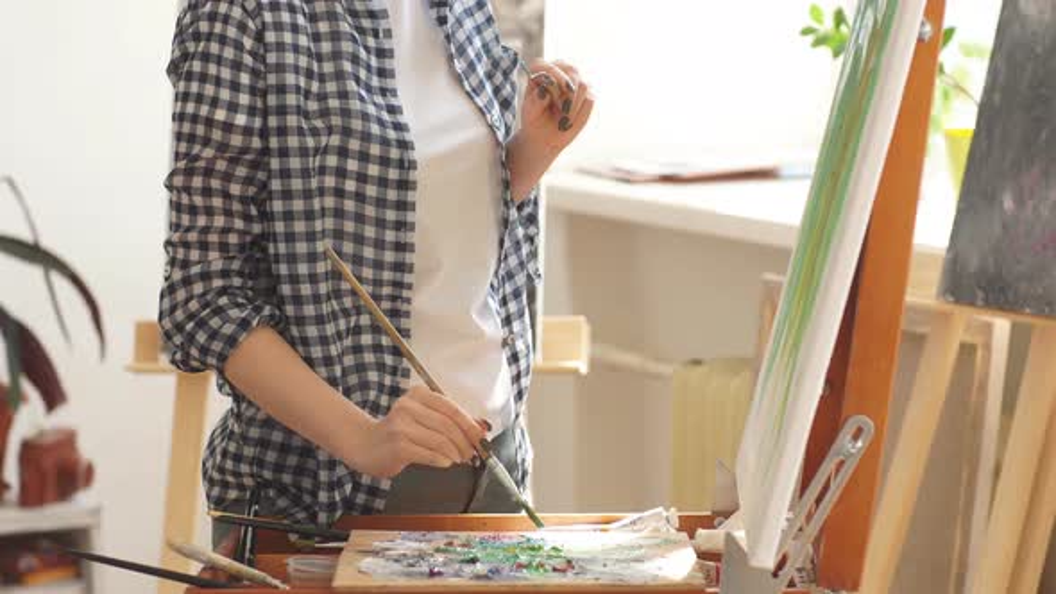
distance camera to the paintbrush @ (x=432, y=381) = 201.9 centimetres
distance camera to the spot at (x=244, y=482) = 218.4 centimetres
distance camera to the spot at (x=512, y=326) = 227.5 centimetres
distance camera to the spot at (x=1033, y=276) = 260.5 centimetres
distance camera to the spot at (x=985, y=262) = 265.6 centimetres
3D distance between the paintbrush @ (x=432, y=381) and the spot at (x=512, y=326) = 26.7 centimetres
